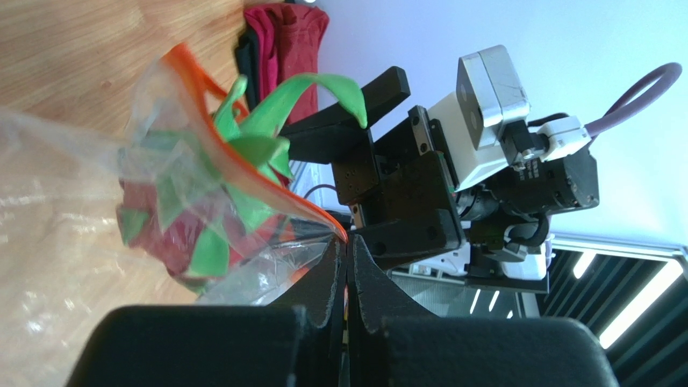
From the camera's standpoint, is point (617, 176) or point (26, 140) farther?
point (617, 176)

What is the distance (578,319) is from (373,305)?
3.68 metres

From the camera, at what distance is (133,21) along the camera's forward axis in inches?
11.29

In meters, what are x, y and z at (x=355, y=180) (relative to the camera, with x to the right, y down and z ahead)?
(0.005, -0.012, 0.259)

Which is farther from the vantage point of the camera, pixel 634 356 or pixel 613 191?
pixel 634 356

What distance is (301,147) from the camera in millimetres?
248

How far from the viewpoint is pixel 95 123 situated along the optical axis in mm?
263

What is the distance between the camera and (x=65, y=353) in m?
0.26

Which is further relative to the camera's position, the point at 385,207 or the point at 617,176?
the point at 617,176

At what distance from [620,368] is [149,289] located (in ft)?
10.20

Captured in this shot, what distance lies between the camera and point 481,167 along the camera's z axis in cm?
19.6

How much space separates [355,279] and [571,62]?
72.6 cm

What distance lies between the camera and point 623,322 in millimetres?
2465

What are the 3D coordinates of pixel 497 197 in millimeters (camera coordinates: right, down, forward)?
(110, 0, 257)

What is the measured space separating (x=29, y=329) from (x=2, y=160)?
4.46 inches

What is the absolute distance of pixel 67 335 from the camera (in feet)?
0.85

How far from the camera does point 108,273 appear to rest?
0.29m
